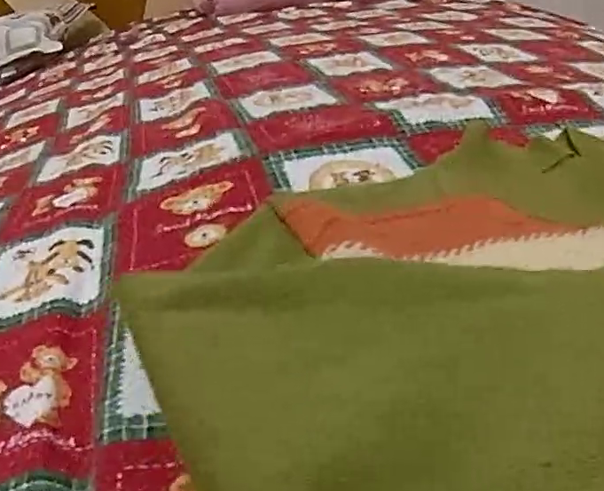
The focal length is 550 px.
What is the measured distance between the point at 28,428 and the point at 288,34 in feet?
2.368

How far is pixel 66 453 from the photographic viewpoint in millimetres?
168

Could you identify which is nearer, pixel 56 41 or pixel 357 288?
pixel 357 288

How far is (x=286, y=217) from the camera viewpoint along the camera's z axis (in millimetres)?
242

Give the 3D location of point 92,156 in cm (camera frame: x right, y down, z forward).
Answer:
(-17.4, -8.3, 43.9)

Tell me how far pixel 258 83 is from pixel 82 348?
384 millimetres

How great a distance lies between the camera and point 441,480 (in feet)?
0.406

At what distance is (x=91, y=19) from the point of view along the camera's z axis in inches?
55.13

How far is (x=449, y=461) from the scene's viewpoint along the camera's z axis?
0.422ft

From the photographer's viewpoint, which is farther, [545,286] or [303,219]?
[303,219]

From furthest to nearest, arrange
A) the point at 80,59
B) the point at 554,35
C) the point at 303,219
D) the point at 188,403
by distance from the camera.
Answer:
the point at 80,59 → the point at 554,35 → the point at 303,219 → the point at 188,403

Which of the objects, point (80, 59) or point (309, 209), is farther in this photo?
point (80, 59)

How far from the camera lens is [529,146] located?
12.50 inches

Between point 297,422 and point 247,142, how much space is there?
27.4cm

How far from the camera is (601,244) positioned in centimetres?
22.5

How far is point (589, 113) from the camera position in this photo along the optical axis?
38.6 centimetres

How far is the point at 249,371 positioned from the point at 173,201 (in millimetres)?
186

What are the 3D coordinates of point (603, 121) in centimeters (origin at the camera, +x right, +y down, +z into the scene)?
(23.4, -11.1, 37.4)

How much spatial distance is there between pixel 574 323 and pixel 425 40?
55.3 centimetres

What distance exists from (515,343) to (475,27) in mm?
692

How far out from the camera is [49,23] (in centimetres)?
113.5

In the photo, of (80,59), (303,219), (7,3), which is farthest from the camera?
(7,3)

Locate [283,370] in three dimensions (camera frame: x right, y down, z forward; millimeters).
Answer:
(-5, 37, 157)
